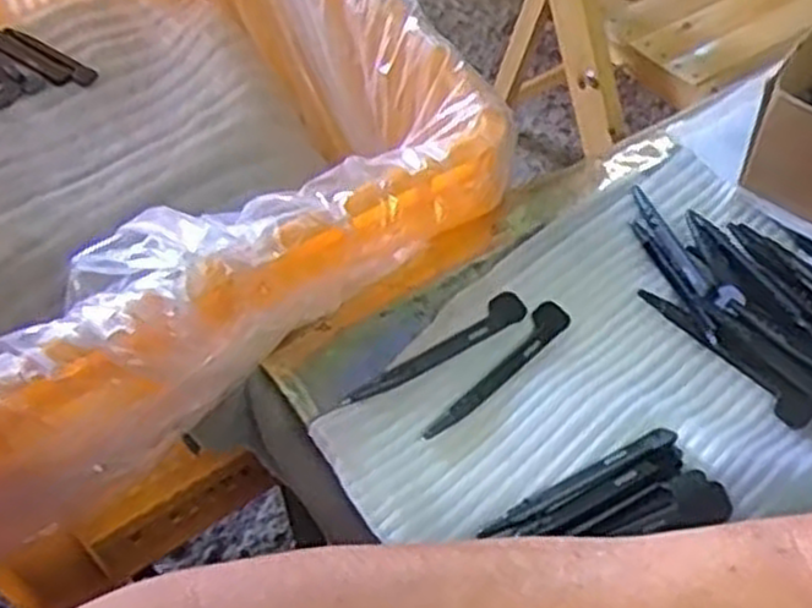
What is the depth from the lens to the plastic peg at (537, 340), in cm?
44.1
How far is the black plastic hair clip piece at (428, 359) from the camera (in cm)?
44.9
